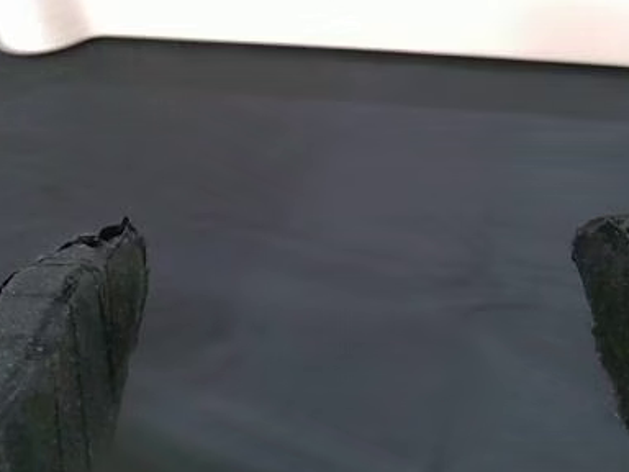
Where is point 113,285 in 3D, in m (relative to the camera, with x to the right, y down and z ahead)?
(-0.027, 0.007, 0.091)

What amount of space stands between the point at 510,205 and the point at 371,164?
5.0 cm

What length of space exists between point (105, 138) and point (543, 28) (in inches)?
7.08

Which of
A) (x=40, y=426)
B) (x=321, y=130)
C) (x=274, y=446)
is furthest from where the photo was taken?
(x=321, y=130)

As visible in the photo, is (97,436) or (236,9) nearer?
(97,436)

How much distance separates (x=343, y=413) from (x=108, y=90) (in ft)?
0.58

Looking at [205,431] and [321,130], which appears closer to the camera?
[205,431]

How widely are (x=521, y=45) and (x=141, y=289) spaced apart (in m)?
0.22

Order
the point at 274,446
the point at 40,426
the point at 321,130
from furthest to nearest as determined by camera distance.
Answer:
the point at 321,130
the point at 274,446
the point at 40,426

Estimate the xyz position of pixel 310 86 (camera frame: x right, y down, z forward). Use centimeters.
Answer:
(-0.2, -6.3, 27.1)

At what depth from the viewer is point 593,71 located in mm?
268

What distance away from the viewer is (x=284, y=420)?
173 millimetres

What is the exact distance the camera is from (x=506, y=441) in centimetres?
16.5

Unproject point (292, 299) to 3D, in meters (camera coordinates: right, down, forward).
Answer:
(-0.007, 0.018, 0.199)

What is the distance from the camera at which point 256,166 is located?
0.786 ft

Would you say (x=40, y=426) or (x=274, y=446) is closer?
(x=40, y=426)

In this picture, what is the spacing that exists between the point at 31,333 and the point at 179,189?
16.5 centimetres

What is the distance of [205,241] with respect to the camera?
0.22m

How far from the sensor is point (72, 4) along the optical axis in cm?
29.0

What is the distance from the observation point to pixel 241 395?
178 mm

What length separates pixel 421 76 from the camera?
272mm

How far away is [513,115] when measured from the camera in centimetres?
25.0

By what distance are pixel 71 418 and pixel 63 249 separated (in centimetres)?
2.4
